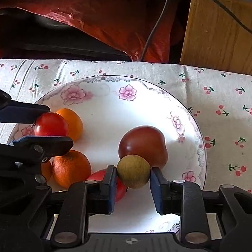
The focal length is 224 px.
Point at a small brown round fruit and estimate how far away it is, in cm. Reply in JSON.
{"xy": [133, 170], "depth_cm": 14.1}
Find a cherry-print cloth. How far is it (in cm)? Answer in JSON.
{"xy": [246, 116], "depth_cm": 22.5}
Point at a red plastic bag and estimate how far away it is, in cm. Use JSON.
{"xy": [86, 11], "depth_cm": 30.0}
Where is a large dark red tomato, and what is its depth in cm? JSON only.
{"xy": [143, 146], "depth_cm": 16.7}
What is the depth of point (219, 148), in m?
0.21
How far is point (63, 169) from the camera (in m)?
0.17
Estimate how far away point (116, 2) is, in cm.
32.5
